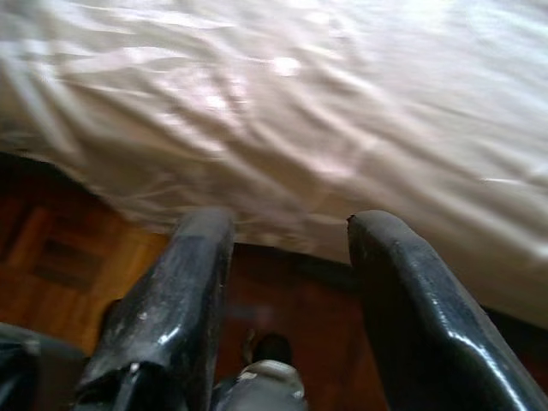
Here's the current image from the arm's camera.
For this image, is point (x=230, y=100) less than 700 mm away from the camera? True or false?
true
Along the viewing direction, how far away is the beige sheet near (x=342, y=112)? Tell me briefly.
The beige sheet near (x=342, y=112) sits about 331 mm away.
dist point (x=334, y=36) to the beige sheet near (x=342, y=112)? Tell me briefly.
Straight line: 85 mm.
